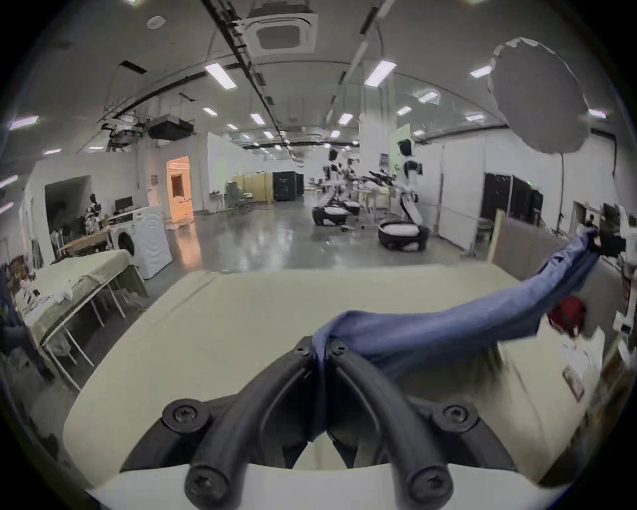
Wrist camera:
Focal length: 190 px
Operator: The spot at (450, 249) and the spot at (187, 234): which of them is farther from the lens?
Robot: The spot at (187, 234) is further away.
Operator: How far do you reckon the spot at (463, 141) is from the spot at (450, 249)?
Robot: 174 centimeters
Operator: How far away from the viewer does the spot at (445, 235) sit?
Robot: Around 283 centimeters.
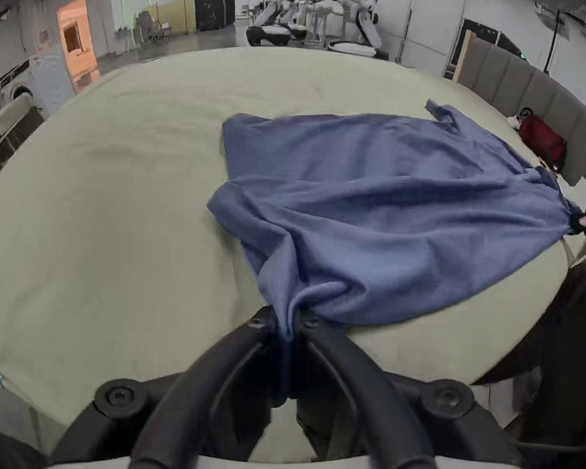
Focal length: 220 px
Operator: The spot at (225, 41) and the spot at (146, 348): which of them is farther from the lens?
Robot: The spot at (225, 41) is further away.
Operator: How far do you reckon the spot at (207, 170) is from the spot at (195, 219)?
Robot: 7 centimeters
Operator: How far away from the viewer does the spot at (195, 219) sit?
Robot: Around 19 centimeters.
